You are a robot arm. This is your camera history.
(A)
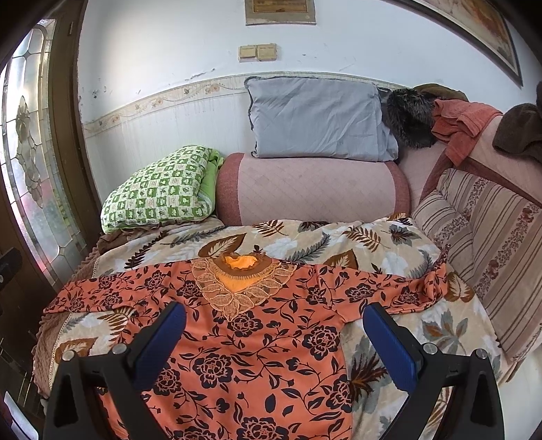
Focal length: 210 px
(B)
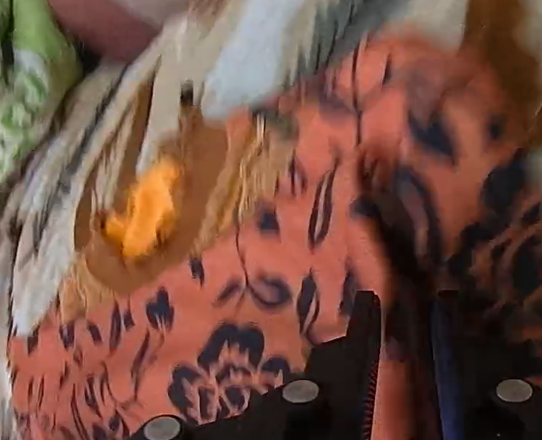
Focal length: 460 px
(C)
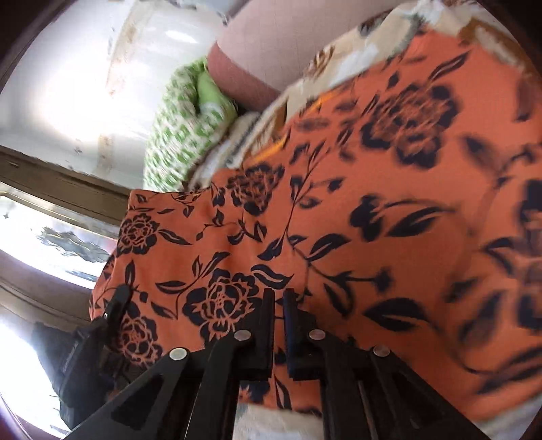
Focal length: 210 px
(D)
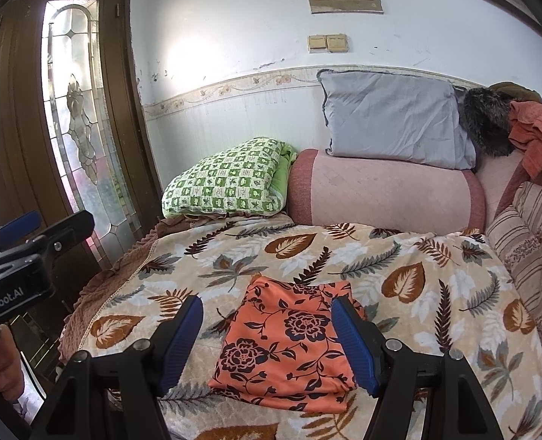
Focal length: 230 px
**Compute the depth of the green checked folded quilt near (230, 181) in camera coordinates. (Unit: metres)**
From the viewpoint of this photo, the green checked folded quilt near (230, 181) is 0.842m away.

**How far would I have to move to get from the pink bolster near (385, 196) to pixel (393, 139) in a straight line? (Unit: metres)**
Measured in 3D, the distance from the pink bolster near (385, 196) to pixel (393, 139) is 0.236m.

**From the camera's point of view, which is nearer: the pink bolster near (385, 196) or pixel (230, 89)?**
The pink bolster near (385, 196) and pixel (230, 89) differ in depth, and the closer of them is the pink bolster near (385, 196).

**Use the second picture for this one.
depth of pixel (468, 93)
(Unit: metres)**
The camera is separated from pixel (468, 93) by 0.129m.

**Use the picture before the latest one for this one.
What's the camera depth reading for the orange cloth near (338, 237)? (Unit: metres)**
Relative to the camera, the orange cloth near (338, 237) sits at a depth of 0.122m.

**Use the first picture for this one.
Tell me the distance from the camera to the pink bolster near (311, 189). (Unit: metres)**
The pink bolster near (311, 189) has a depth from the camera of 0.791m.

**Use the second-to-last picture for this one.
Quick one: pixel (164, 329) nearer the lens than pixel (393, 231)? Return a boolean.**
false

